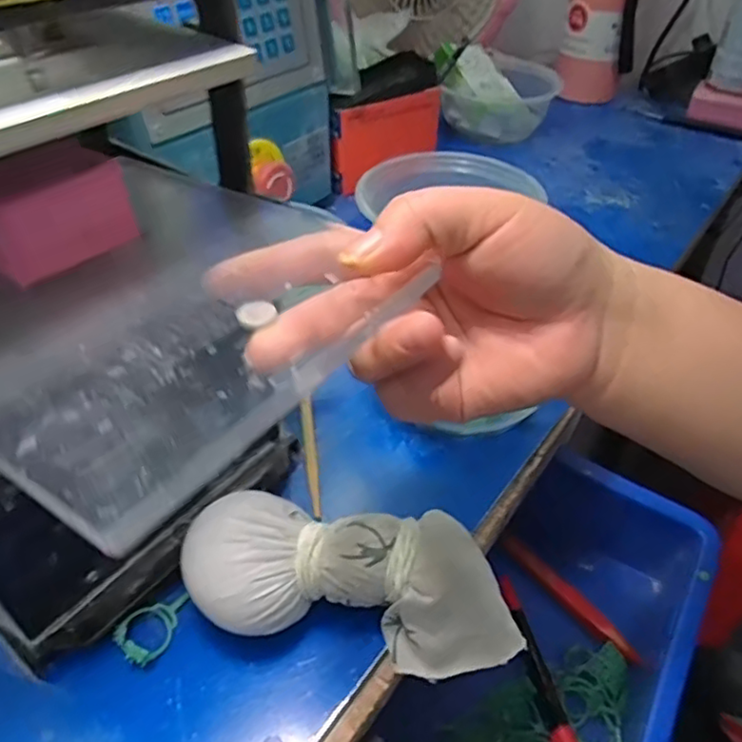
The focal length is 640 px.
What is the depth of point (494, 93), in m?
0.67
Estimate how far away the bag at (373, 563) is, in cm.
27.5
